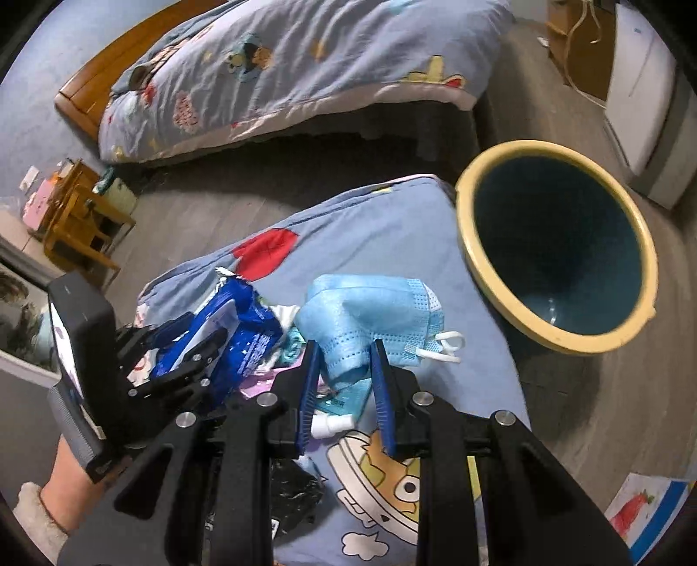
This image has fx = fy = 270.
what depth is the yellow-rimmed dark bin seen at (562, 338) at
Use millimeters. about 162 millimeters
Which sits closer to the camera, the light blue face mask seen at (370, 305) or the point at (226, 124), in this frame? the light blue face mask seen at (370, 305)
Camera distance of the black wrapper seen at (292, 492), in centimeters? about 16.4 centimeters
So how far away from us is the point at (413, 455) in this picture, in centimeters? about 6.5 centimeters
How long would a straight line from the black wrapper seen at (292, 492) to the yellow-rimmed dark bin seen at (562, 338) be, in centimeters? about 25.1 centimeters
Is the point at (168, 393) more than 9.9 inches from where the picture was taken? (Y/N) N
